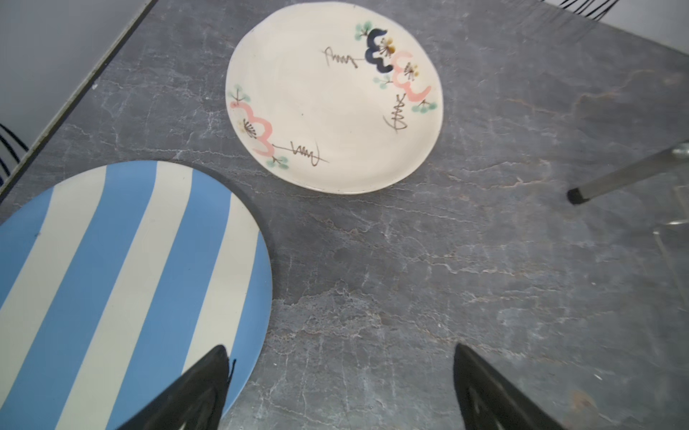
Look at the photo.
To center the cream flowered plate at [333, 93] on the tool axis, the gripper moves 0.005 meters to the left and 0.084 meters up.
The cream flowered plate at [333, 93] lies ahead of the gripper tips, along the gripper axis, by 0.203 meters.
